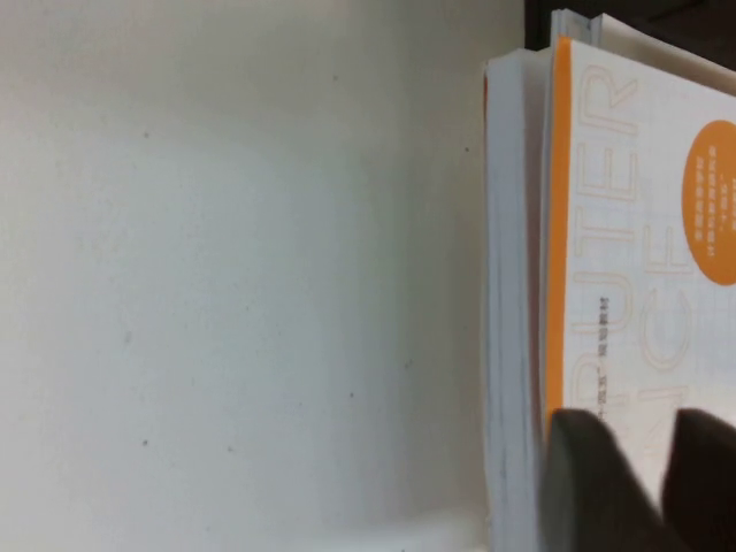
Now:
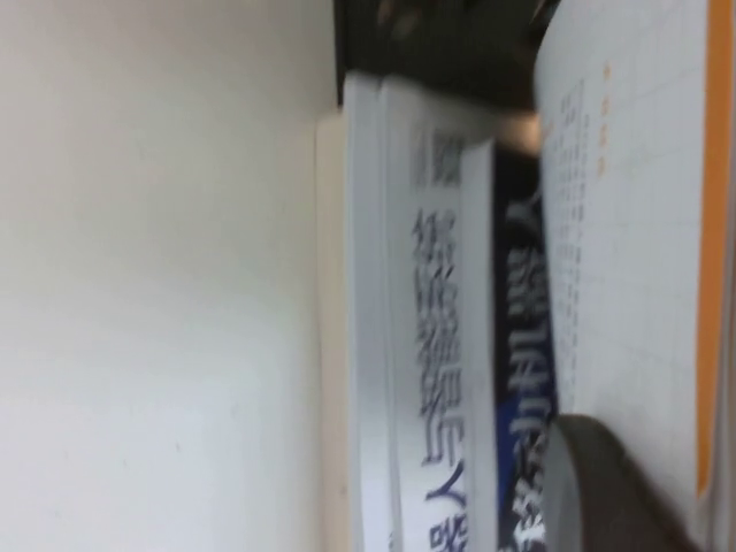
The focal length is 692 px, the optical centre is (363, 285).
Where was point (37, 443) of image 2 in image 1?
[217, 372]
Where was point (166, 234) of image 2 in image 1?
[348, 164]
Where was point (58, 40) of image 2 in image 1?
out of view
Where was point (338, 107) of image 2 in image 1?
[522, 46]
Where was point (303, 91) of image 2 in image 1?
[488, 25]
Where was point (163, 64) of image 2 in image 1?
out of view
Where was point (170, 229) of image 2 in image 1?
[353, 160]
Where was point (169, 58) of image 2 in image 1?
out of view
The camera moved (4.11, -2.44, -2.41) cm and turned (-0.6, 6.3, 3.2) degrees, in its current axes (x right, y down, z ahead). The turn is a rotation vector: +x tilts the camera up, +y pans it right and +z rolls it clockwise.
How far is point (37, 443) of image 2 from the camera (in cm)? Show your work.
Same point in image 1: (217, 372)
Lens distortion: small
Corrected for the turn = (217, 372) rotated by (0.6, -6.3, -3.2) degrees = (141, 378)
Disparity in x = 141 - 37 = 104 px
Pixels from centre = 141 - 363 = -222 px
Depth = (focal length · move right - pixels from centre · move ahead) / disparity = (692 · 4.11 - (-222) · (-2.41)) / 104 = (2844.12 - 535.02) / 104 = 2309.1 / 104 = 22.2 cm
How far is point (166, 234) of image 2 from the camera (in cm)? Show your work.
Same point in image 1: (348, 164)
Lens distortion: small
Corrected for the turn = (348, 164) rotated by (0.6, -6.3, -3.2) degrees = (264, 159)
Disparity in x = 264 - 166 = 98 px
Pixels from centre = 264 - 363 = -99 px
Depth = (focal length · move right - pixels from centre · move ahead) / disparity = (692 · 4.11 - (-99) · (-2.41)) / 98 = (2844.12 - 238.59) / 98 = 2605.53 / 98 = 26.6 cm
